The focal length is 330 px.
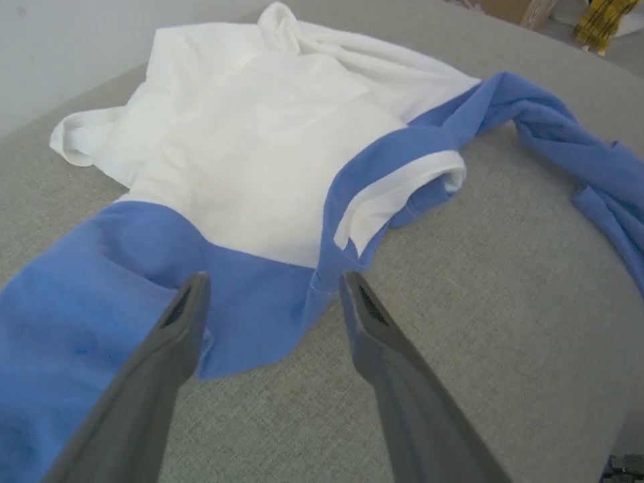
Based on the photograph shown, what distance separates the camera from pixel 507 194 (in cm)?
24.5

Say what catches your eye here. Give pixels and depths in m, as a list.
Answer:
- garment (249, 147): 0.222 m

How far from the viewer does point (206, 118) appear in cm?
22.8

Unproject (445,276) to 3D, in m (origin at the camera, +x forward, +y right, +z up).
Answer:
(0.206, 0.072, -0.021)

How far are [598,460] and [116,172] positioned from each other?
1.093ft

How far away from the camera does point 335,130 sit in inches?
8.95

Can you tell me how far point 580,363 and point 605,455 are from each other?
0.046 meters

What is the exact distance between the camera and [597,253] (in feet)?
0.776

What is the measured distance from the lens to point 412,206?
0.217 metres

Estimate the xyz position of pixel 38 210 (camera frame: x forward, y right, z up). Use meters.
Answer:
(0.204, -0.195, 0.021)

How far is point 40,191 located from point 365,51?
279 millimetres

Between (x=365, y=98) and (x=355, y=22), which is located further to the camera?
(x=355, y=22)

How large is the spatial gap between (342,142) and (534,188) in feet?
0.475

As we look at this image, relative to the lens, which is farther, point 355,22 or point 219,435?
point 355,22

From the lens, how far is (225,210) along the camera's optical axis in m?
0.205

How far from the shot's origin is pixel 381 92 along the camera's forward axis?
0.270m

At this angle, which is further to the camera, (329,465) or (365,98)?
(365,98)

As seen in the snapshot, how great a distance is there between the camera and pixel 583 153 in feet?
0.798
